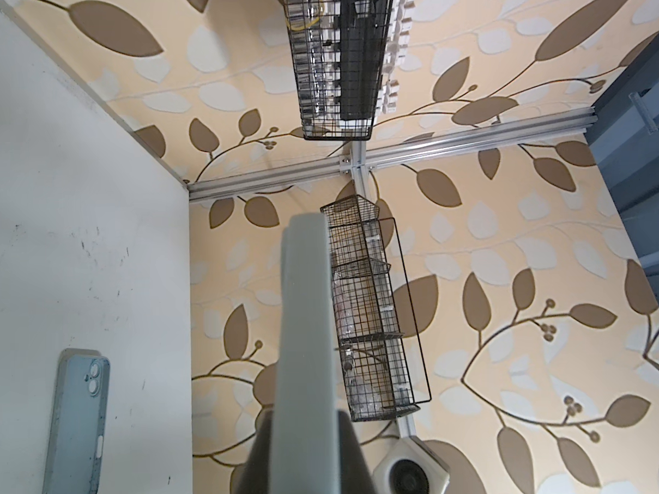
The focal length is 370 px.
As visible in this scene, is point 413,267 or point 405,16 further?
point 413,267

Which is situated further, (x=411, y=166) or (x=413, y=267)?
(x=411, y=166)

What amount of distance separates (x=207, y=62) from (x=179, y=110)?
124 millimetres

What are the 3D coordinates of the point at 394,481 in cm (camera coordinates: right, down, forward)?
(4.0, 14.0, 24.6)

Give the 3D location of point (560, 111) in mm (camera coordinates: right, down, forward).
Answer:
(515, -289, 843)

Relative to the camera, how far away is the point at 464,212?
83.7 cm

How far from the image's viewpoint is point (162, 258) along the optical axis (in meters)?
0.67

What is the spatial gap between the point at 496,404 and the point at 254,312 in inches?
20.07

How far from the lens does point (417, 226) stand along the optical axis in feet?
2.73

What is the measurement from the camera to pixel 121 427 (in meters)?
0.49

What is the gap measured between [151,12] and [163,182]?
32.3 centimetres

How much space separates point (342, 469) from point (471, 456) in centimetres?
75.4

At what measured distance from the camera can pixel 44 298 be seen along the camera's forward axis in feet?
1.28

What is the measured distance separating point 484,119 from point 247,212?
1.905 ft

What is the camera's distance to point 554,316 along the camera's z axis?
768 mm

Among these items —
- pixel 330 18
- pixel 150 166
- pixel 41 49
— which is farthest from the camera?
pixel 150 166

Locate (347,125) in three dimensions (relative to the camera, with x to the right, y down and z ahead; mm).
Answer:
(21, -143, 452)

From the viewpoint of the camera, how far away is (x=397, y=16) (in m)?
0.33

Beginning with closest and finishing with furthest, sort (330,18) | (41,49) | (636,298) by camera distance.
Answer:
1. (330,18)
2. (41,49)
3. (636,298)

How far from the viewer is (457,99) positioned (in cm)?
73.8

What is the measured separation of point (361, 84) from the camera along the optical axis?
391 millimetres

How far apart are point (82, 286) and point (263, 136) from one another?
42.9 cm
